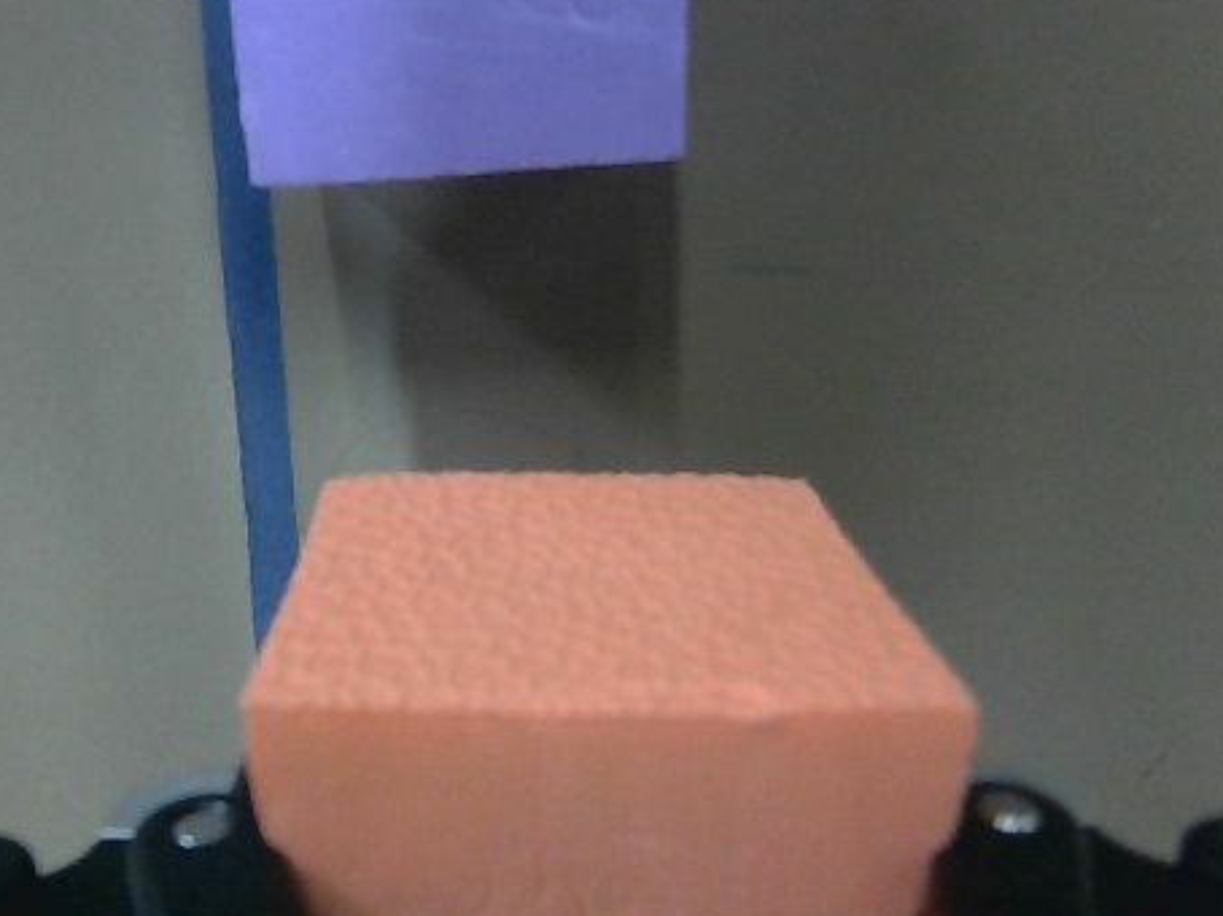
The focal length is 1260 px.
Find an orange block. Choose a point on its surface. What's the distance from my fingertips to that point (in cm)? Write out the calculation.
Where the fingertips would meet: pixel (573, 692), depth: about 15.9 cm
Orange block: pixel (607, 753), depth: about 10.1 cm
Ahead = object depth - fingertip depth = 10.1 - 15.9 = -5.8 cm
Right of the fingertips: about -0.1 cm
Down from the fingertips: about -0.9 cm
Total distance = sqrt(ahead^2 + right^2 + down^2) = sqrt((-5.8)^2 + (-0.1)^2 + (-0.9)^2) = 5.9 cm
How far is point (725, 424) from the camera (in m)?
0.236
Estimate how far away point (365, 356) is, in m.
0.234
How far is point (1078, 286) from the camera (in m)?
0.230
